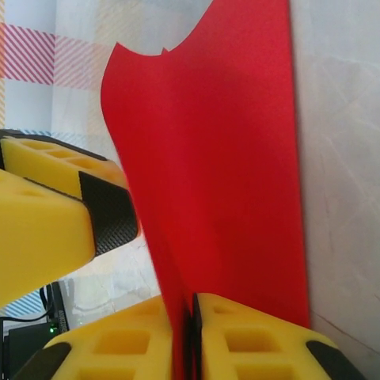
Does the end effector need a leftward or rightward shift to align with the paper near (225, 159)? Right, judging by the image.
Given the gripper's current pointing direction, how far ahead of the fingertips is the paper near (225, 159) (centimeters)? 2.9 cm ahead.
